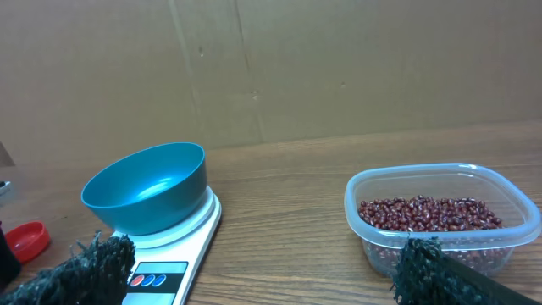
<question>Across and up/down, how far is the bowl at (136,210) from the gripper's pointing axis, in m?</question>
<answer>In the gripper's frame, pointing the fingers straight at the bowl at (136,210) calls for a shift of 0.153 m to the left and 0.121 m down.</answer>
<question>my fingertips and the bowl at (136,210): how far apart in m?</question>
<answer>Around 0.269 m to the bowl at (136,210).</answer>
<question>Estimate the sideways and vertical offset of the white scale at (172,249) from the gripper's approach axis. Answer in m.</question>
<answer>Move 0.122 m to the left and 0.184 m down.</answer>
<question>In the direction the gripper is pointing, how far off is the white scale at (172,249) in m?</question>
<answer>Roughly 0.189 m.</answer>
